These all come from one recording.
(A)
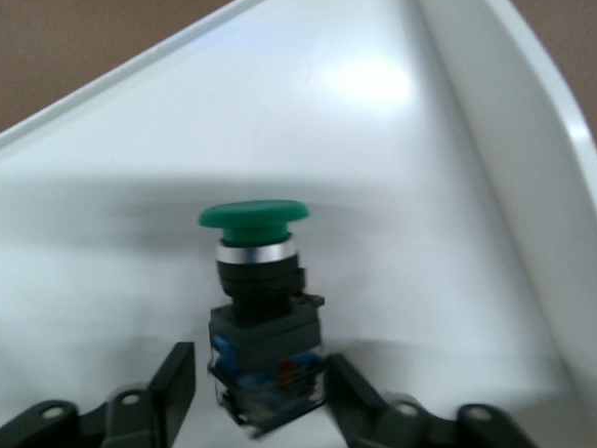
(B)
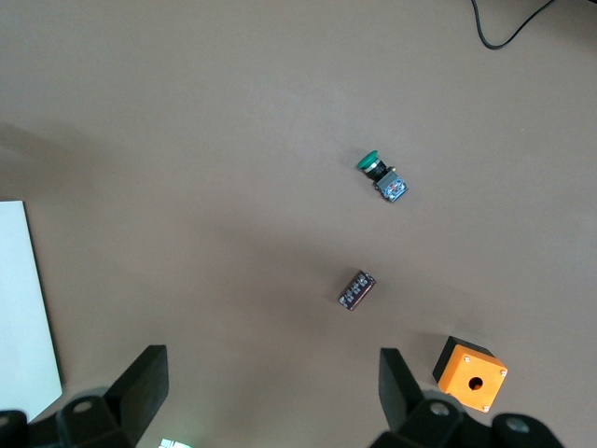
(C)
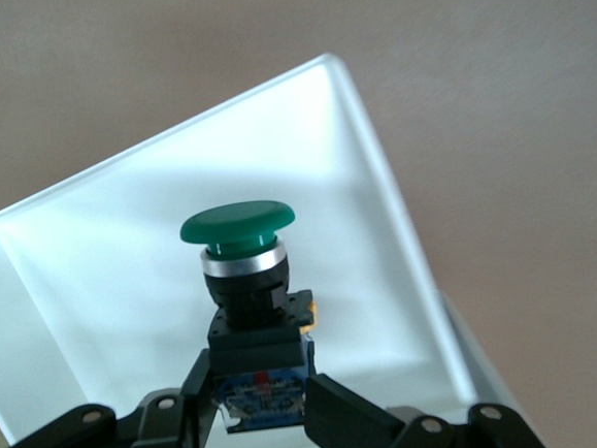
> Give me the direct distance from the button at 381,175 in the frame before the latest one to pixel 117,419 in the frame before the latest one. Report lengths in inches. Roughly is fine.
20 inches
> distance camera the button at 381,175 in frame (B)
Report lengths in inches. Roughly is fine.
22 inches
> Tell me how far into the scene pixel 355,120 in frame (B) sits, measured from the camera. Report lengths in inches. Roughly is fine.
22 inches
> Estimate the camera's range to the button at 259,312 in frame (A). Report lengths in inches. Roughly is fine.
6 inches
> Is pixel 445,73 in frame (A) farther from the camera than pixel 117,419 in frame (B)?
yep
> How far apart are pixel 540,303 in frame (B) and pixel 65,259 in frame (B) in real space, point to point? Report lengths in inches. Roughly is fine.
32 inches
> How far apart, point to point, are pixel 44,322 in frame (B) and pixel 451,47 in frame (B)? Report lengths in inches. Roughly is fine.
32 inches
